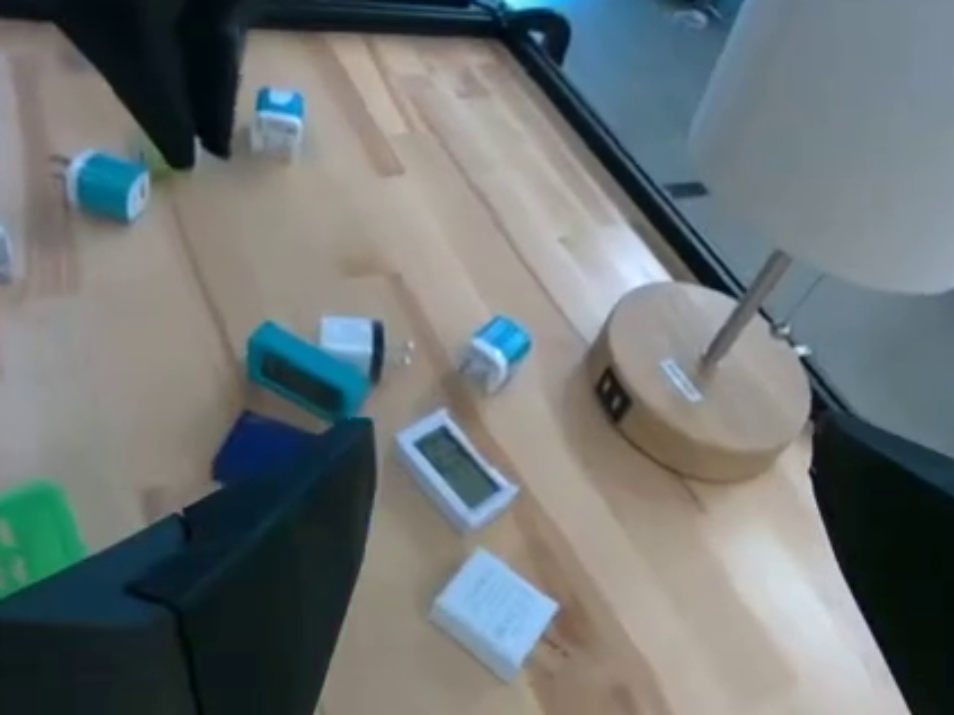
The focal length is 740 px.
<question>Is the tall white cylinder located right of the jaws in this frame?
A) Yes
B) No</question>
<answer>A</answer>
<question>Would the small white block near (492, 610) need to move right to be level horizontally with the gripper, the gripper staying put?
A) No
B) Yes</question>
<answer>B</answer>
<question>Compared to the small white block near (492, 610), is the tall white cylinder down or up on screen?
A) down
B) up</question>
<answer>B</answer>
